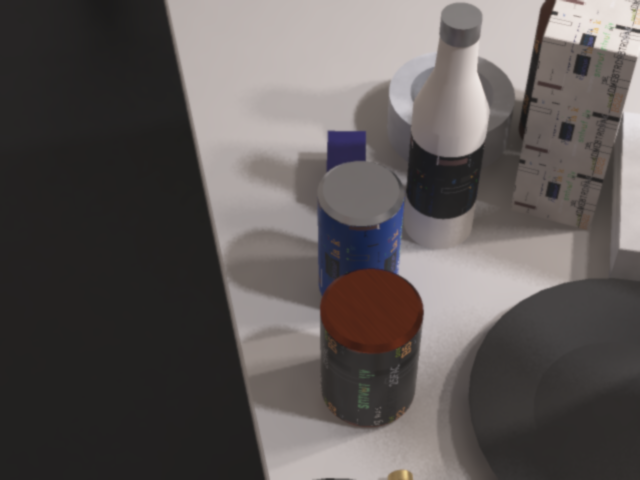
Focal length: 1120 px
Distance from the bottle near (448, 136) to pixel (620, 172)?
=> 19.7 cm
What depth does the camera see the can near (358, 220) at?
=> 83.0 cm
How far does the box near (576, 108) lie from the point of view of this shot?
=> 88.1 cm
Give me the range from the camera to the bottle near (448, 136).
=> 86.1 cm
